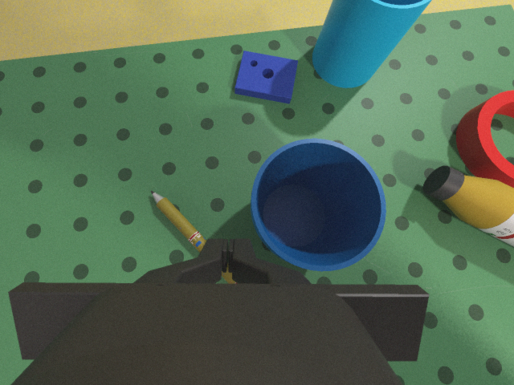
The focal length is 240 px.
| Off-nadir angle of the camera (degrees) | 13 |
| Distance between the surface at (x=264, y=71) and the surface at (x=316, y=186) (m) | 0.14 |
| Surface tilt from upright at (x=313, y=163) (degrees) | 7 |
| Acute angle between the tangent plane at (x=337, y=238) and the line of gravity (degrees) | 12 |
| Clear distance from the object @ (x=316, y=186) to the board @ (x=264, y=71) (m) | 0.09 |
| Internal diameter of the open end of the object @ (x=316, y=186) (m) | 0.08 |
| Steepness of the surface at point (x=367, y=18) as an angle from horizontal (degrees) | 90 |
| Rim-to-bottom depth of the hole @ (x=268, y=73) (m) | 0.01 |
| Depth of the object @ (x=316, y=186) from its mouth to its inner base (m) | 0.07 |
